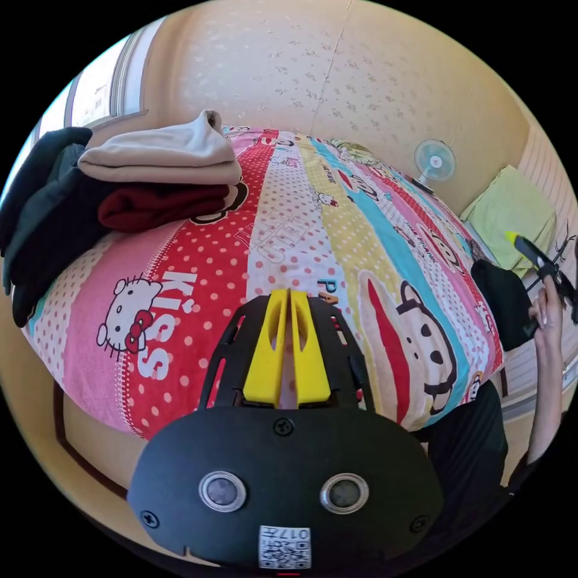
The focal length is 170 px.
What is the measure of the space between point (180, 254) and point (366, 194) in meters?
0.616

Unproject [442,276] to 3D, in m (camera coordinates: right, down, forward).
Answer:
(0.413, -0.051, 0.356)

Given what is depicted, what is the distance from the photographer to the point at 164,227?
23.7 cm

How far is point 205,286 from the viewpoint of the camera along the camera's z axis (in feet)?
0.583

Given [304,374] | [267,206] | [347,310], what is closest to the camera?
[304,374]

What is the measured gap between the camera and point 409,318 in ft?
0.737

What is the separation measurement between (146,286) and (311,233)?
261 millimetres

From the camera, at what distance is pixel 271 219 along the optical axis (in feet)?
0.928

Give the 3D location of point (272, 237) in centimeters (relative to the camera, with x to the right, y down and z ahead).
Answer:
(-3.1, -8.9, 25.2)

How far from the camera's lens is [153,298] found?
0.501 ft

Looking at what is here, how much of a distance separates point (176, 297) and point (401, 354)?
0.279 m

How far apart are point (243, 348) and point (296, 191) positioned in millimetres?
407

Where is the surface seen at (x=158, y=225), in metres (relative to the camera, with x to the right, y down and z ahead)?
(-0.245, -0.127, 0.238)

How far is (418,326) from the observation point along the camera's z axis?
0.217m

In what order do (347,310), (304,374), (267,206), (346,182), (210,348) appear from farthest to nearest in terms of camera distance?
(346,182), (267,206), (347,310), (210,348), (304,374)

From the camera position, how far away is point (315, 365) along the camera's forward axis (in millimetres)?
73

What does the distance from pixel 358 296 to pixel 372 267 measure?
3.44 inches

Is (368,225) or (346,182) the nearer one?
(368,225)

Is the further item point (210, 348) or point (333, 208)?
point (333, 208)

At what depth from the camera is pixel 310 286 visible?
210mm

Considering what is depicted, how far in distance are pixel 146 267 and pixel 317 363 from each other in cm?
24.3

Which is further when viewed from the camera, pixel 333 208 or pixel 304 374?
pixel 333 208

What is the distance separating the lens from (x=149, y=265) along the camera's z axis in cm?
17.9
